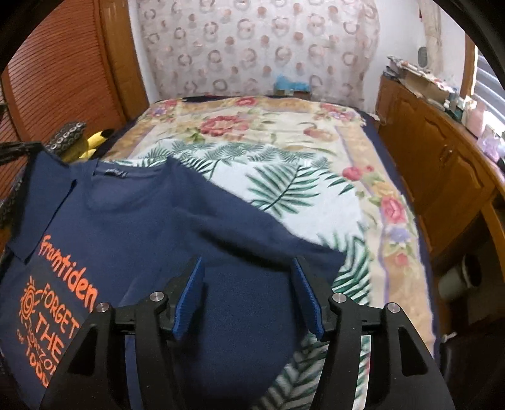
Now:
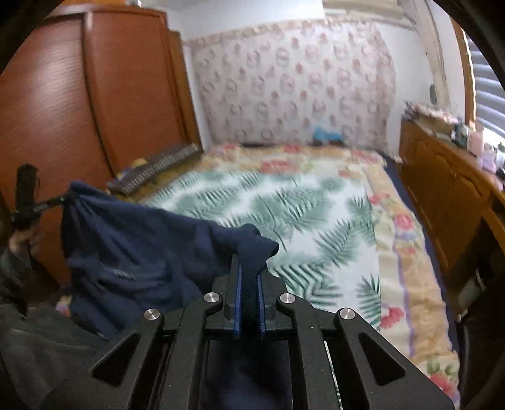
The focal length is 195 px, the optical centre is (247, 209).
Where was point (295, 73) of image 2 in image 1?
[257, 16]
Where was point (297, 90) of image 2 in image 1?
[258, 35]
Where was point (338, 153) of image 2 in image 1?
[304, 106]
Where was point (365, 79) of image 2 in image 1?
[342, 28]
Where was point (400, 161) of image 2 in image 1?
[377, 119]
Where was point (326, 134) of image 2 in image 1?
[290, 84]
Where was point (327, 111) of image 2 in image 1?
[293, 59]
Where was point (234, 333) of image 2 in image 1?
on the gripper
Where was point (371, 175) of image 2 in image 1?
[347, 138]
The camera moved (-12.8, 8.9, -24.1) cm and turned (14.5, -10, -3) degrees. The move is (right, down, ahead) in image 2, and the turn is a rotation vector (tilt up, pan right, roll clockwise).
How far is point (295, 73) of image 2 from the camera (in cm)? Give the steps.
In image 1: (257, 16)
Lens distortion: too large to triangulate
Estimated depth ≈ 163.4 cm
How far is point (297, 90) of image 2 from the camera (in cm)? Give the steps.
In image 1: (258, 35)
Lens distortion: too large to triangulate
Estimated depth ≈ 174.6 cm
